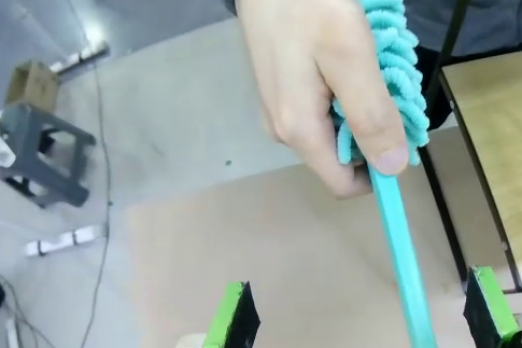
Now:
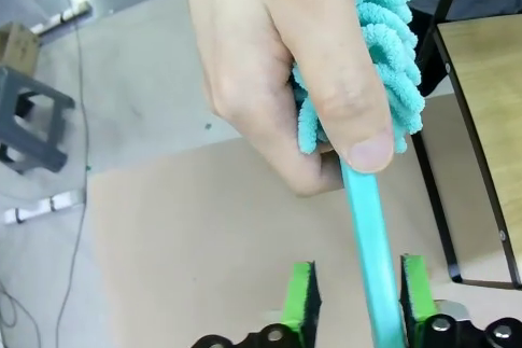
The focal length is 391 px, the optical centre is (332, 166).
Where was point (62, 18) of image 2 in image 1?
[81, 57]
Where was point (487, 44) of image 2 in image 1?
[485, 82]
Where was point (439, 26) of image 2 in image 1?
[443, 69]
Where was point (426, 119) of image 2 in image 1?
[437, 149]
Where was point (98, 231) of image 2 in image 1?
[137, 258]
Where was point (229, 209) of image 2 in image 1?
[261, 236]
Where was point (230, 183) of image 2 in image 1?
[262, 213]
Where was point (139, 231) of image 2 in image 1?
[177, 257]
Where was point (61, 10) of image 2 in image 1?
[79, 49]
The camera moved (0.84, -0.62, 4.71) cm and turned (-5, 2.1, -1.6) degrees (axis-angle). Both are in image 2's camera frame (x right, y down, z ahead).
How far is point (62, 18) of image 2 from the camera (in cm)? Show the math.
Match in image 1: (81, 57)
Lens distortion: too large to triangulate
Depth by eye ≈ 155.1 cm
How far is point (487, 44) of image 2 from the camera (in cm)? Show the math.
Match in image 1: (485, 82)
Lens distortion: too large to triangulate
Depth by eye ≈ 27.6 cm
